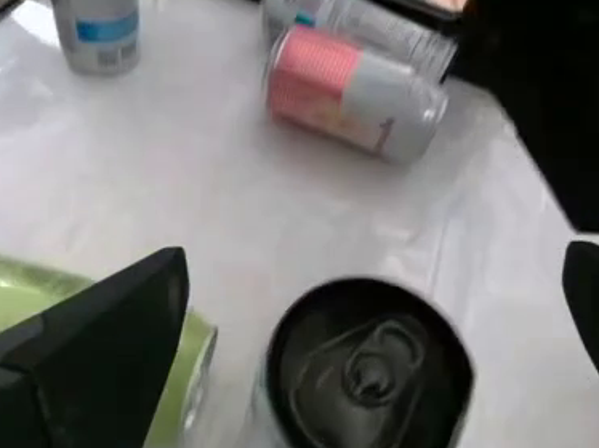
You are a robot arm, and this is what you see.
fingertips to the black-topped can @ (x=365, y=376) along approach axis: 0.9 centimeters
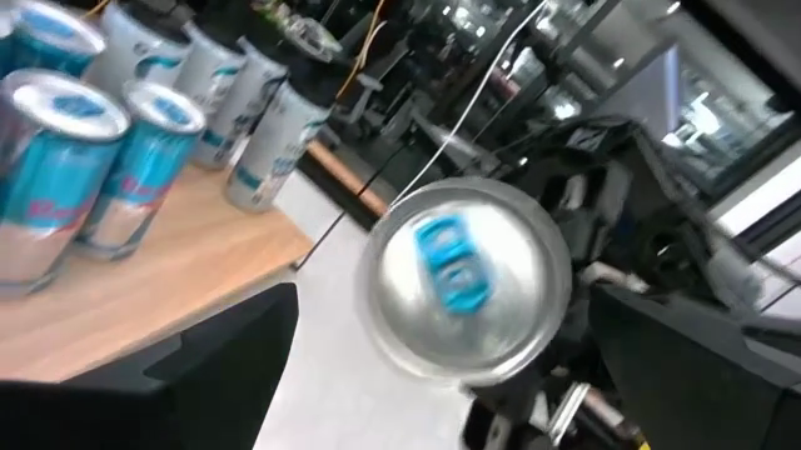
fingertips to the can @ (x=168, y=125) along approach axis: 16.8 centimeters
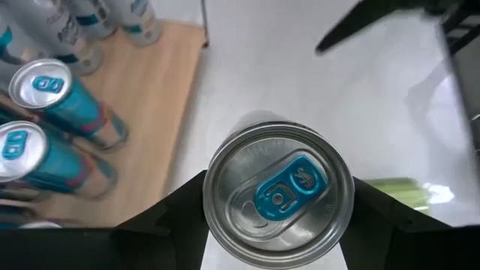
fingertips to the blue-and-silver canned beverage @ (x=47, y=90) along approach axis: 11.6 centimeters
